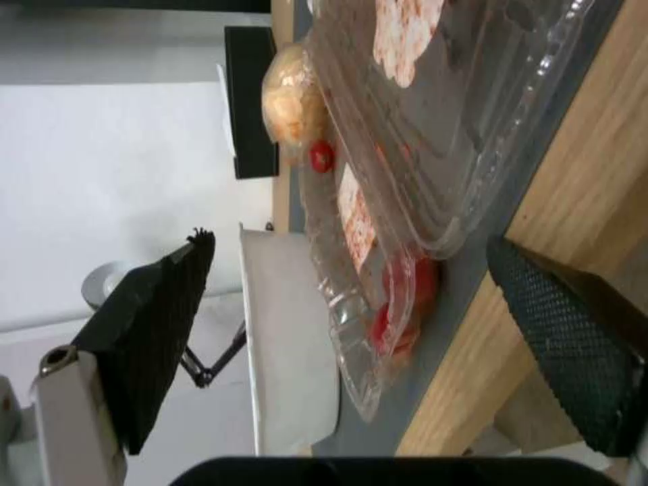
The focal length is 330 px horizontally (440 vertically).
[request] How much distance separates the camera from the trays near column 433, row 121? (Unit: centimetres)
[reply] Around 15.5 cm.
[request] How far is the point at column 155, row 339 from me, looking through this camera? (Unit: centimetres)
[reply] Approximately 8.7 cm.
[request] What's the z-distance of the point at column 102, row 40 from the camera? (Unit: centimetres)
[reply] Around 78.3 cm.
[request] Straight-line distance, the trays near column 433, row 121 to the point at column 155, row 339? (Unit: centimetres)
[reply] Roughly 13.3 cm in a straight line.
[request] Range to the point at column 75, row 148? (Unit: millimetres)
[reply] It's about 750 mm away.
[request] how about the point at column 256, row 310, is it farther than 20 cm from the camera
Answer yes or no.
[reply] yes
